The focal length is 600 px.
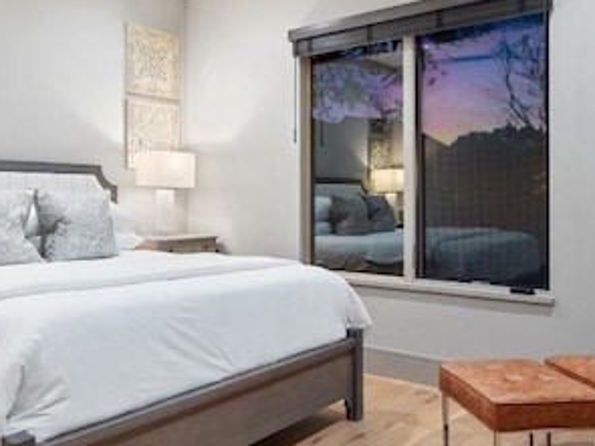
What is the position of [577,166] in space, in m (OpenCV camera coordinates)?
(1.49, -0.31, 3.30)

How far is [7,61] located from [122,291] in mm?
2452

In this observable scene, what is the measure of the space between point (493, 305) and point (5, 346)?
274cm

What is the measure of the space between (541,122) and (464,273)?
1016mm

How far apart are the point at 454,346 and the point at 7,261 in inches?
102

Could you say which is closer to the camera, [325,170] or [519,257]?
[519,257]

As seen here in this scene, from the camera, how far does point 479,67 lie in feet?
12.3

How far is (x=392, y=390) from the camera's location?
3723mm

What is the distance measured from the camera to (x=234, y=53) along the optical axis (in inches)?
186

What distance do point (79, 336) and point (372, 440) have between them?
5.39 feet

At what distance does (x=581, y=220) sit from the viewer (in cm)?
330

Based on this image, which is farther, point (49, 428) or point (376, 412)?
point (376, 412)

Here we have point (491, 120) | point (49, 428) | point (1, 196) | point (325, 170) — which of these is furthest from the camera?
point (325, 170)

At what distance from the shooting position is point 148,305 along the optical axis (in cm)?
210

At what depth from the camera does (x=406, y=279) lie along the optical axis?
401 centimetres

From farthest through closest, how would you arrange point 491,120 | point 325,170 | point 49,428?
point 325,170 > point 491,120 > point 49,428

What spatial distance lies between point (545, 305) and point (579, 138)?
927 mm

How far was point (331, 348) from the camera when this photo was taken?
118 inches

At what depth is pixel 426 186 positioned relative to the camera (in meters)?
4.01

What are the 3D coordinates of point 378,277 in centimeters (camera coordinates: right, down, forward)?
(53, 36, 412)

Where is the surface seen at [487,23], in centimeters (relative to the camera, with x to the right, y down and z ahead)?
(114, -121, 367)

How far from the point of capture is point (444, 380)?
268cm
